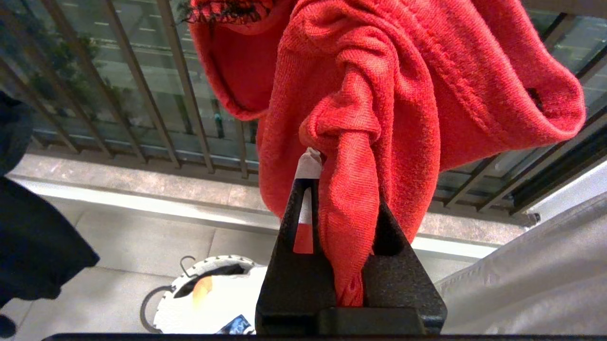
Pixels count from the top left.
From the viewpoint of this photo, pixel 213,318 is 85.7 centimetres away.
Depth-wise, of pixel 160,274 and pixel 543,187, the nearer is pixel 543,187.
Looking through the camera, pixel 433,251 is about 127.1 centimetres away.
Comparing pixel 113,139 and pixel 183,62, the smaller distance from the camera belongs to pixel 183,62.
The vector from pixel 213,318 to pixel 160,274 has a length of 47.4 centimetres.
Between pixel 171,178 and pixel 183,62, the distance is 53.9 centimetres.
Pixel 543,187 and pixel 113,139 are 149.9 centimetres apart.
